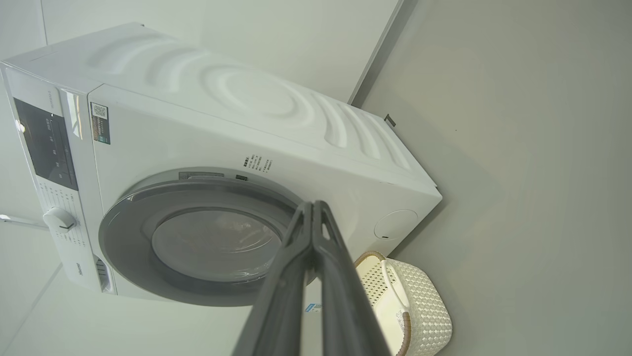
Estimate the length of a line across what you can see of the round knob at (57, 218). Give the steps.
Physical size ~ 5.2 cm
Opposite edges: (49, 209), (69, 230)
Apparent size = sqrt((69 - 49)**2 + (230 - 209)**2) = 29 px
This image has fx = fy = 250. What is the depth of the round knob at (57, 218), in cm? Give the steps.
Distance = focal length * physical size / apparent size = 250 * 5.2 / 29 = 44.8 cm
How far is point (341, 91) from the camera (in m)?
1.042
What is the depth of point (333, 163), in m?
0.464
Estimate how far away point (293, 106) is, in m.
0.594
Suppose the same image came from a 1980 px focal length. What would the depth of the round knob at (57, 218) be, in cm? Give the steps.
Distance = focal length * physical size / apparent size = 1980 * 5.2 / 29 = 355.0 cm
